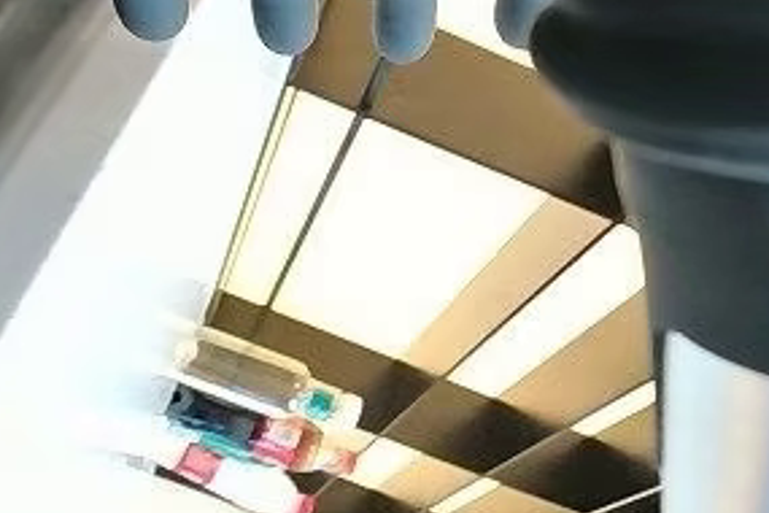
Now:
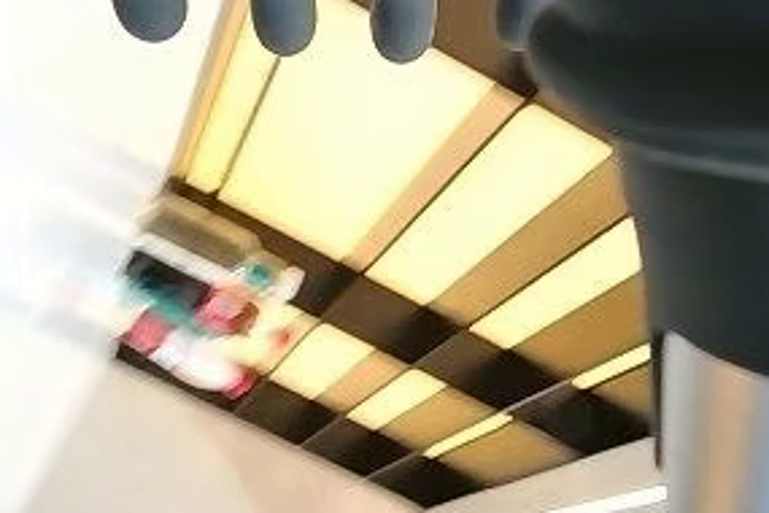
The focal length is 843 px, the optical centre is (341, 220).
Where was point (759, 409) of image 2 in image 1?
on the gripper
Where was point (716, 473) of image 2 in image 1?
on the gripper
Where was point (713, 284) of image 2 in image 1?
on the gripper
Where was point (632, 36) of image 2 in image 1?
on the gripper
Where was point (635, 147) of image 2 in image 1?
on the gripper
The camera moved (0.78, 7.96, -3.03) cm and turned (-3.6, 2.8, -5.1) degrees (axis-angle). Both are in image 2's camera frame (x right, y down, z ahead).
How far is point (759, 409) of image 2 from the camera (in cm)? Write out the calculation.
Match in image 1: it moves with the camera, so can't triangulate
Estimated depth ≈ 7.3 cm
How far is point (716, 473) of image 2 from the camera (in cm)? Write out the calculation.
Match in image 1: it moves with the camera, so can't triangulate
Estimated depth ≈ 8.1 cm
